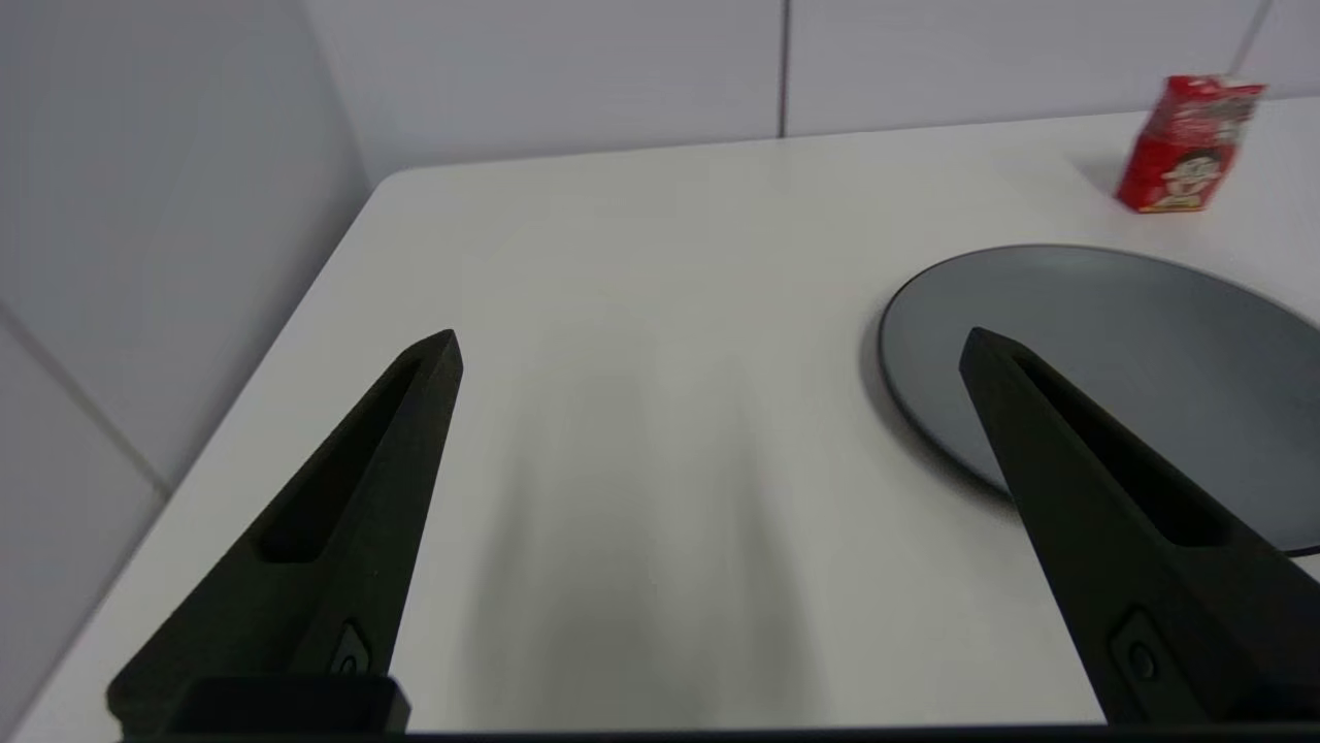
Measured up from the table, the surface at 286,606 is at 18.9 centimeters.
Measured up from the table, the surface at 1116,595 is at 17.2 centimeters.
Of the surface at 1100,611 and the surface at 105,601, the surface at 105,601 is lower.
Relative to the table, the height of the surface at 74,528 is 2.8 centimeters.
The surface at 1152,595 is 17.8 centimeters above the table.
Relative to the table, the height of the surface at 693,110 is 3.1 centimeters.
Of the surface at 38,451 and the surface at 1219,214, the surface at 38,451 is higher.
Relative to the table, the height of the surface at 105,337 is 7.6 centimeters.
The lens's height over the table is 24.9 centimeters.
